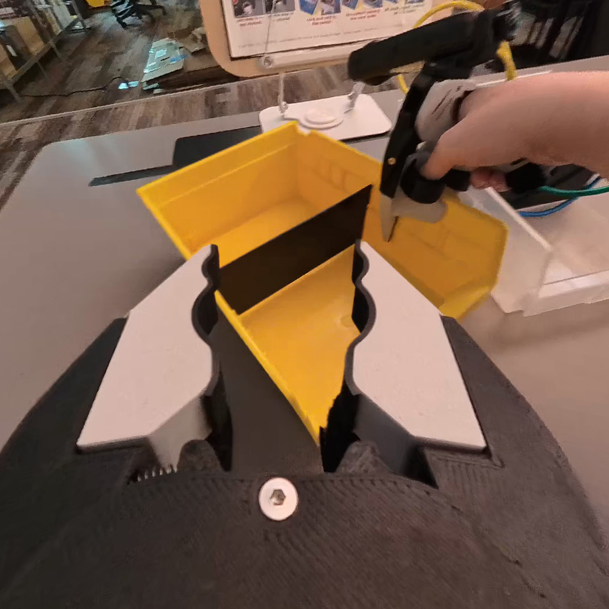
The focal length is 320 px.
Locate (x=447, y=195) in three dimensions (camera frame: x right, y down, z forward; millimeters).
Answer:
(124, -98, 281)

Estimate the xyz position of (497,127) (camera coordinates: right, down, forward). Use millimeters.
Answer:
(122, -114, 202)

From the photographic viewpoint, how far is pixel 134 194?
1.593ft

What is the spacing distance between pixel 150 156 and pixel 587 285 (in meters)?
0.64

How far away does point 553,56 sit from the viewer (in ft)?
6.53

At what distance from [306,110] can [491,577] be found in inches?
27.13

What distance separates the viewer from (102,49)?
130.47 inches

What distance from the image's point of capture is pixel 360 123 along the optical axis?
22.07 inches

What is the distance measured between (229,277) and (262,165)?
18.0 centimetres

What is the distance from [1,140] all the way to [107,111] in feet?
2.58

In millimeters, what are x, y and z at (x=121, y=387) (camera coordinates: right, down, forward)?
(-41, 18, 72)

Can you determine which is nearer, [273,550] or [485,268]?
[273,550]

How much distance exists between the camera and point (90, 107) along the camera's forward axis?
2409 mm

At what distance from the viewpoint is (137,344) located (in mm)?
82

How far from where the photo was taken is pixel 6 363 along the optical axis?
13.09 inches

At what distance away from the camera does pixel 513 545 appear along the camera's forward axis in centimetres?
5.4

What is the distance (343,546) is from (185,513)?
23 mm

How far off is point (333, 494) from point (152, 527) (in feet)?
0.09

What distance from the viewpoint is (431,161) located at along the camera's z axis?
246mm
